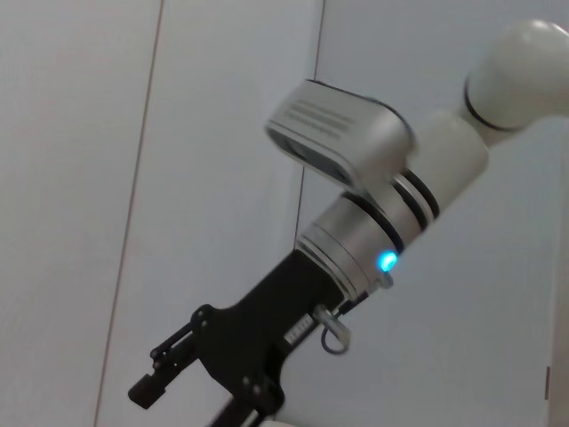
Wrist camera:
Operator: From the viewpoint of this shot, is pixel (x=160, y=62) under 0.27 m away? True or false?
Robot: false
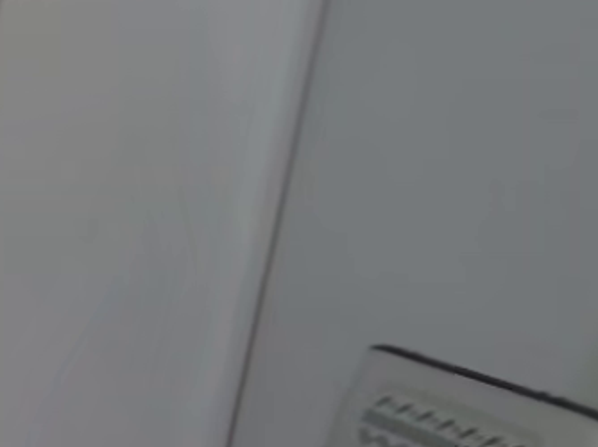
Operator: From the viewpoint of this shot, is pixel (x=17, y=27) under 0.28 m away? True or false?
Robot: false
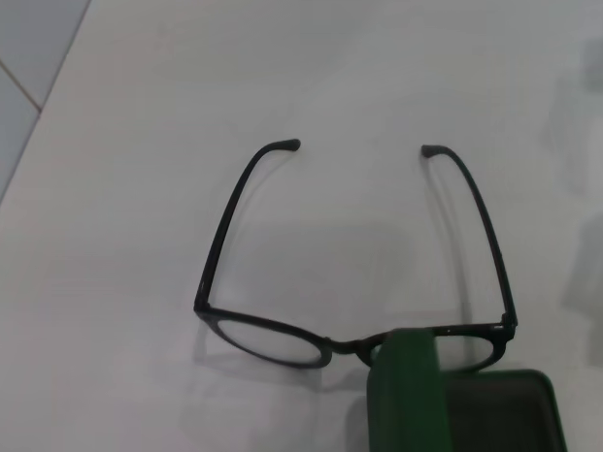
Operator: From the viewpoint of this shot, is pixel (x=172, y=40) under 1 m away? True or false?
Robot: true
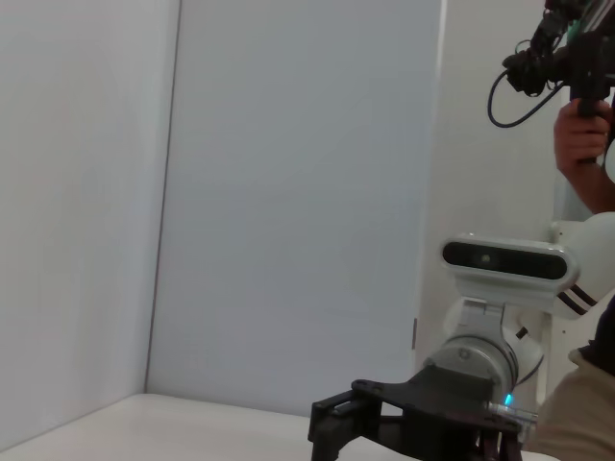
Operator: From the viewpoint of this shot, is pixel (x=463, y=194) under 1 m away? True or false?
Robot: false
